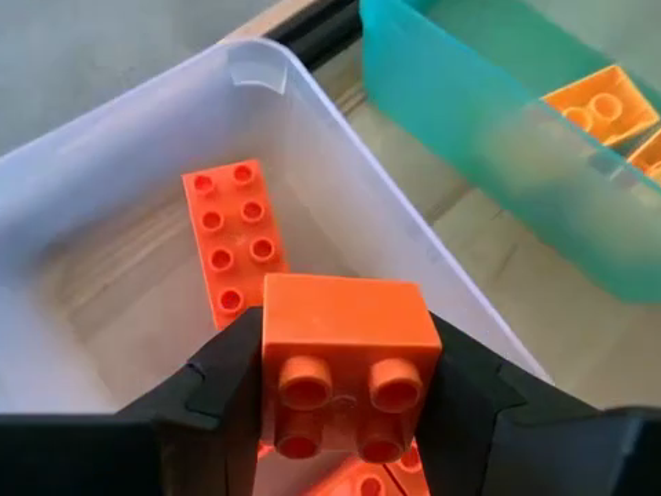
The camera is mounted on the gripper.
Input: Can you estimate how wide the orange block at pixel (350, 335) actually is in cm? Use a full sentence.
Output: The physical width of the orange block at pixel (350, 335) comes out to 3.0 centimeters.
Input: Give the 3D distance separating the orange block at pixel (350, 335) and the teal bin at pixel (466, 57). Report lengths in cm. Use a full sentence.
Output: A string stretched from the orange block at pixel (350, 335) to the teal bin at pixel (466, 57) would measure 11.9 centimeters.
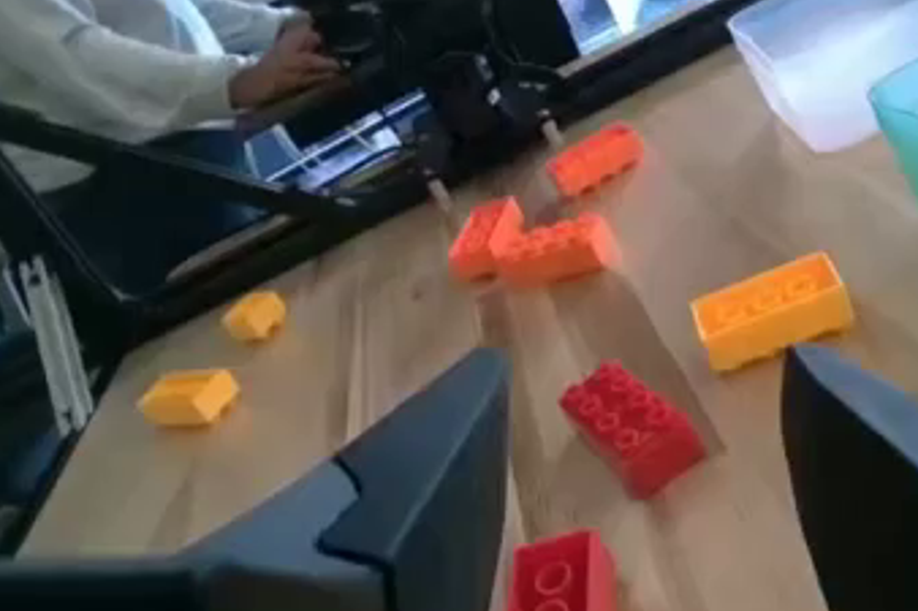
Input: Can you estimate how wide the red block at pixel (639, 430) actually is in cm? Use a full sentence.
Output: The physical width of the red block at pixel (639, 430) comes out to 3.2 centimeters.
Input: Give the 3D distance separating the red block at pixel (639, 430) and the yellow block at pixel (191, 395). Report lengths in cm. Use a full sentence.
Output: A string stretched from the red block at pixel (639, 430) to the yellow block at pixel (191, 395) would measure 34.0 centimeters.
